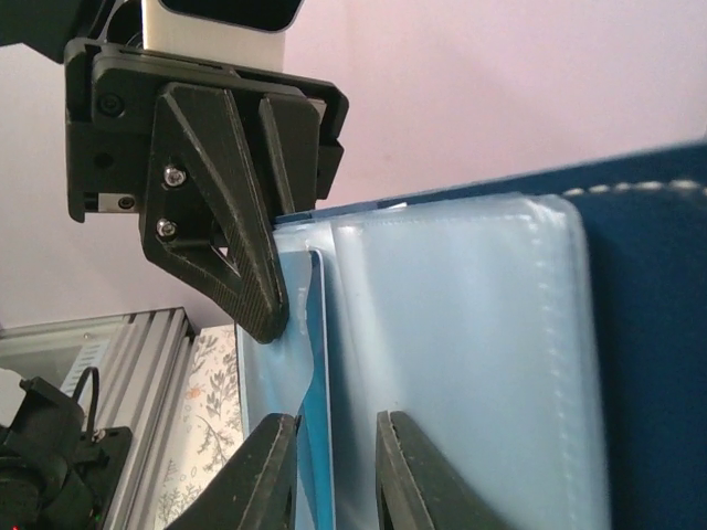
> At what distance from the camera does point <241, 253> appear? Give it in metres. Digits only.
0.129
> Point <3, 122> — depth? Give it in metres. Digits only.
0.519
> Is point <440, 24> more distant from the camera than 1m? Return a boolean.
False
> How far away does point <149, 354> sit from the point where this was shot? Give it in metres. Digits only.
0.609
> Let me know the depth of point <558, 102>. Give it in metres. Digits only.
0.564
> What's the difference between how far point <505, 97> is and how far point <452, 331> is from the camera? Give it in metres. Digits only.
0.480
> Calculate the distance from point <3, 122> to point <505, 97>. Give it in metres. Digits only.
0.575
